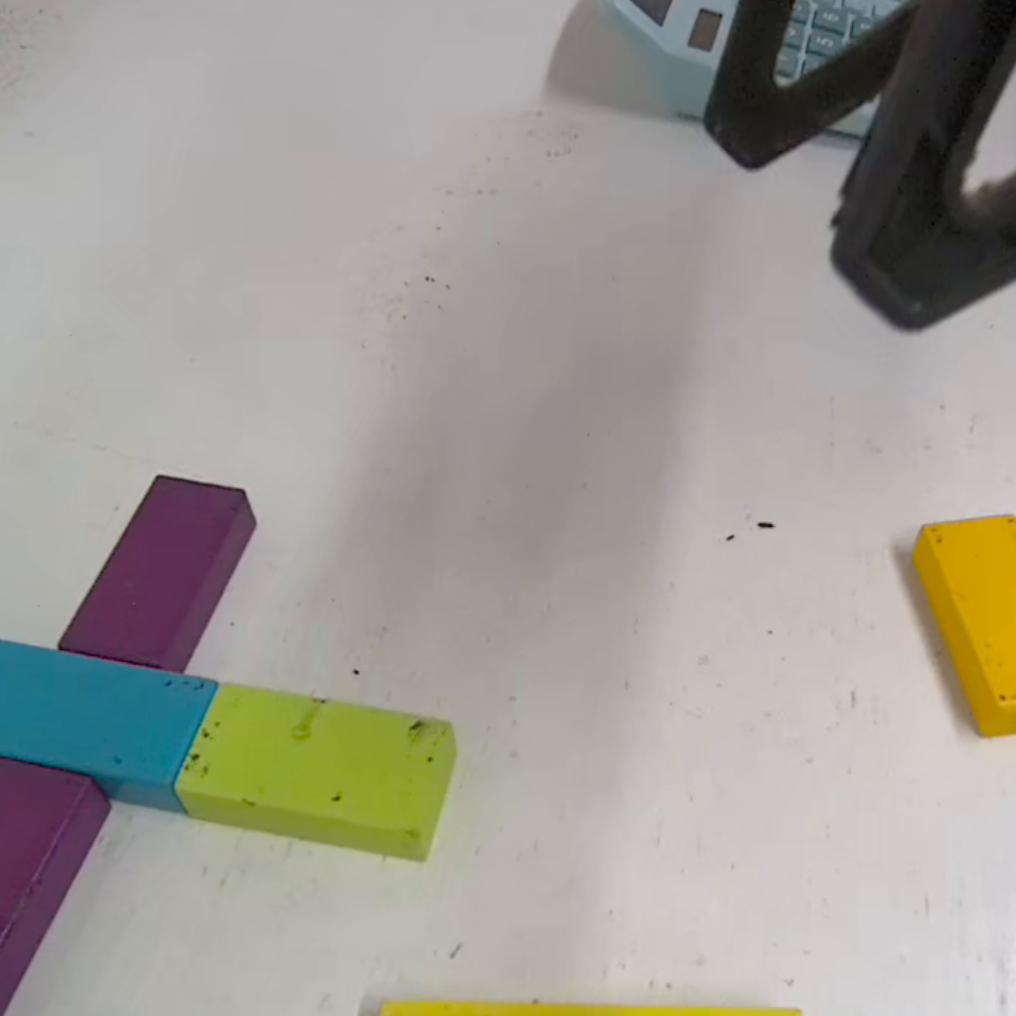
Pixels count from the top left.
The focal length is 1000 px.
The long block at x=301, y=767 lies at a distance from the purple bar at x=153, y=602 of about 68 millimeters.
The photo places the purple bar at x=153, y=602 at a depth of 268 millimeters.
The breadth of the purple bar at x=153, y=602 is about 32 millimeters.
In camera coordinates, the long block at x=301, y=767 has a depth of 240 millimeters.
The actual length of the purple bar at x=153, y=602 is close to 55 millimeters.
